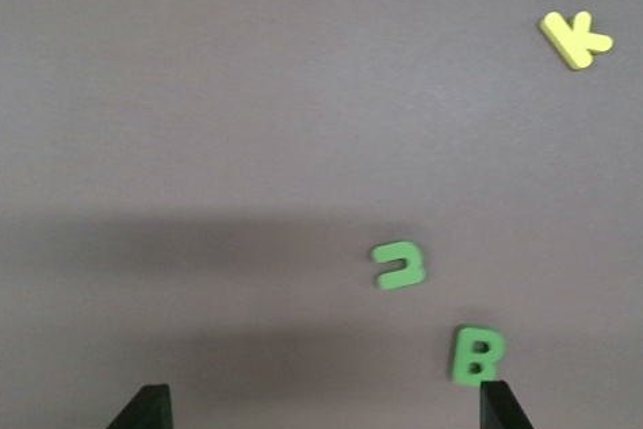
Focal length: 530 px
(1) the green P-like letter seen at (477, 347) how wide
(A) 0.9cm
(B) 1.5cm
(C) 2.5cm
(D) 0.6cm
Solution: (C)
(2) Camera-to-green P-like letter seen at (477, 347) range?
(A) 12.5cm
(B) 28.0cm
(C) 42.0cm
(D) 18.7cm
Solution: (B)
